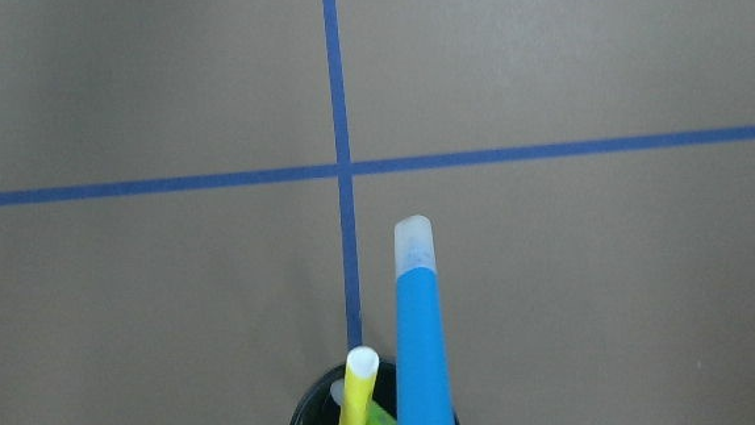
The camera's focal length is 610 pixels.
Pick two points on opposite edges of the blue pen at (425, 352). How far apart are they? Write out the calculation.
Physical size ≈ 1.4 cm
Opposite edges: (397, 355), (445, 351)
Size in pixels = √((445 − 397)² + (355 − 351)²) = 48 px
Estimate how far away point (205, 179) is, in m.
0.442
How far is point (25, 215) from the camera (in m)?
0.439
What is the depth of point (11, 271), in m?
0.428
